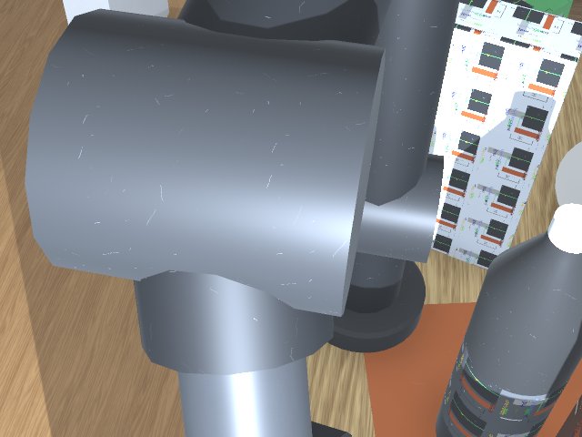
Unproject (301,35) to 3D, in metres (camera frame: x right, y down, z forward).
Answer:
(0.004, -0.065, 0.274)

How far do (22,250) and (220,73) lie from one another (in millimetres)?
1635

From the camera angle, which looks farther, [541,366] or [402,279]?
[402,279]

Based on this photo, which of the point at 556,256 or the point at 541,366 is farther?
the point at 541,366

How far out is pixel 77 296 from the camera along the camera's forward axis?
1.687 m

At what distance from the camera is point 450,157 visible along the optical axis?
0.778m

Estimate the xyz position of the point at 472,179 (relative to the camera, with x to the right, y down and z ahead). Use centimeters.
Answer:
(18.5, -4.0, 78.5)

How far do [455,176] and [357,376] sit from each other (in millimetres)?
228

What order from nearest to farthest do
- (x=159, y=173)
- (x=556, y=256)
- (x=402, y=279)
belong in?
1. (x=159, y=173)
2. (x=556, y=256)
3. (x=402, y=279)

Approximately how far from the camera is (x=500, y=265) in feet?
1.838

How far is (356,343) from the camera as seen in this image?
2.554 ft

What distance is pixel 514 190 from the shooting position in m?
0.770

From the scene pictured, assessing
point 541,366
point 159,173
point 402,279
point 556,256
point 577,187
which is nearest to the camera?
point 159,173

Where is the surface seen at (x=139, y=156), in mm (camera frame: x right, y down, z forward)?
(-49, -20, 247)

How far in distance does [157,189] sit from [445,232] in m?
0.647

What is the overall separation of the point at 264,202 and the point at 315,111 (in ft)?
0.108

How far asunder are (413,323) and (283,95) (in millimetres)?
578

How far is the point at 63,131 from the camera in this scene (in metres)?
0.249

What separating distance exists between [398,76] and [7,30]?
2043mm

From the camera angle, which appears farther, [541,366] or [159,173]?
[541,366]

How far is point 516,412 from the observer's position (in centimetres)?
61.5

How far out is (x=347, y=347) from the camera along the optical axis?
787 millimetres

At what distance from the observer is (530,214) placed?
0.926 m
